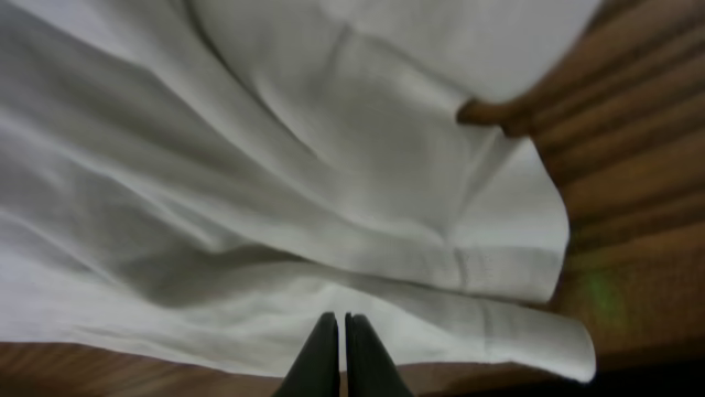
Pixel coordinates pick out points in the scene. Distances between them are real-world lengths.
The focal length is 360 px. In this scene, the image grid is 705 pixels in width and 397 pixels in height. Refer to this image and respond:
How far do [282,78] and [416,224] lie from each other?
45 mm

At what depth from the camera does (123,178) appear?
87 millimetres

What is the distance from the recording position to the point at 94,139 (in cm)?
8.1

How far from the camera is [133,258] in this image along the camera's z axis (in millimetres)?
108

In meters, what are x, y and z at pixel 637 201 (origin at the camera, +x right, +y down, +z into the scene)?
(0.068, 0.001, 0.083)

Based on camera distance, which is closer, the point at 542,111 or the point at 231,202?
the point at 542,111

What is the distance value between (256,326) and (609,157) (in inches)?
4.75

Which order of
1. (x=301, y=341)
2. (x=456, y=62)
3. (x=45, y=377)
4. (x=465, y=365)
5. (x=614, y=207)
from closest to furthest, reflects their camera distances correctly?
(x=456, y=62) < (x=614, y=207) < (x=301, y=341) < (x=465, y=365) < (x=45, y=377)

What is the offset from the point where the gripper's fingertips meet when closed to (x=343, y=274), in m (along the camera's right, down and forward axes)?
(-0.002, -0.012, 0.011)

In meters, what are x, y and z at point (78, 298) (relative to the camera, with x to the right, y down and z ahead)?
(-0.103, 0.038, 0.135)

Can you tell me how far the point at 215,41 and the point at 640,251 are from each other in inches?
4.60

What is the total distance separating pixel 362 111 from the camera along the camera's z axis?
0.072 m

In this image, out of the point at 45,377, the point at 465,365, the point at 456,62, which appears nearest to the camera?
the point at 456,62

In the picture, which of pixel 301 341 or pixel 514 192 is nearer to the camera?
pixel 514 192

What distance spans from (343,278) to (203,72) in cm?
6.6

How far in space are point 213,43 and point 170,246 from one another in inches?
2.57

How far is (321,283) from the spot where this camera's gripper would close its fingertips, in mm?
17

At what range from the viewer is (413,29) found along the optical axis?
60mm

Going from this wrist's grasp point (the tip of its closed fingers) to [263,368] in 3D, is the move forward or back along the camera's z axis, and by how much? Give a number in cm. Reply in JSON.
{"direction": "forward", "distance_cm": 6.2}

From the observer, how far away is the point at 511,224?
0.280ft

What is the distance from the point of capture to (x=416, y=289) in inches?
4.20

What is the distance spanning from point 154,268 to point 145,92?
2.30 inches

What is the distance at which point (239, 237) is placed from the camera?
10.1cm

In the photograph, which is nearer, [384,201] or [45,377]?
[384,201]

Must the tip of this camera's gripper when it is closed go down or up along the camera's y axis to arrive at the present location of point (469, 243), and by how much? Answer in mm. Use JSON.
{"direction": "up", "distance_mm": 23}

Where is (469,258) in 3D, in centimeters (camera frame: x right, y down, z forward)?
(3.3, 1.7, 9.7)

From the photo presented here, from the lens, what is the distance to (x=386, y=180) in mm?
81
